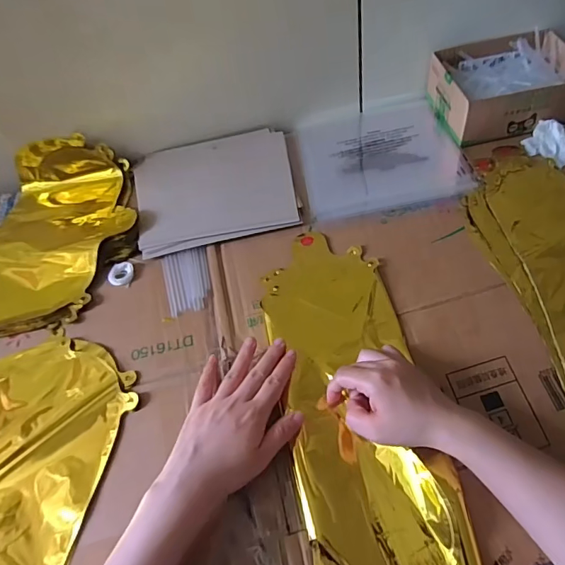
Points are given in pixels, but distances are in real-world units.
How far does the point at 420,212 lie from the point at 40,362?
45.6cm

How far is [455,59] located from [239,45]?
325mm

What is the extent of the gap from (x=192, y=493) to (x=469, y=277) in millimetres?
346

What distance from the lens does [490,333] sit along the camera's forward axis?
429mm

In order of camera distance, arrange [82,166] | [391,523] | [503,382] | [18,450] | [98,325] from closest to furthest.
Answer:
[391,523] < [503,382] < [18,450] < [98,325] < [82,166]

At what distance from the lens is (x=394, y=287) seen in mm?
481

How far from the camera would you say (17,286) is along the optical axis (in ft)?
1.816

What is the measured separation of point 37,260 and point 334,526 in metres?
0.446

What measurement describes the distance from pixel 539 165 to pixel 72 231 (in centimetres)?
63.4

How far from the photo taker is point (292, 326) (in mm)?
463

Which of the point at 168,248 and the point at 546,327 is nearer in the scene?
the point at 546,327

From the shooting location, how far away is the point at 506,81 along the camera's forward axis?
1.762 ft

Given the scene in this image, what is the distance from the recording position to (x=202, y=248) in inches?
21.80

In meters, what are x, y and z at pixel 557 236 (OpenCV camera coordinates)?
(0.323, -0.053, 0.470)

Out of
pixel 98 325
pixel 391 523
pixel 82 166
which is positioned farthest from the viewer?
pixel 82 166

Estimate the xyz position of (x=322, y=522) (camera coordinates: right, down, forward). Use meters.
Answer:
(0.037, 0.202, 0.367)

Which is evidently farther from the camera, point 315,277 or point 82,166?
point 82,166

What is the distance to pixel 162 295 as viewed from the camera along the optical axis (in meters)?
0.525

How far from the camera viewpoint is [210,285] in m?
0.522

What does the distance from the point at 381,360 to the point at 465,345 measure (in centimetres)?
10.2

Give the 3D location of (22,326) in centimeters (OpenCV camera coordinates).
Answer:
(-27.7, 4.9, 53.2)

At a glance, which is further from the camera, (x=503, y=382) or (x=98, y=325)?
(x=98, y=325)

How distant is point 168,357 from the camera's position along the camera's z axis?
48.3cm
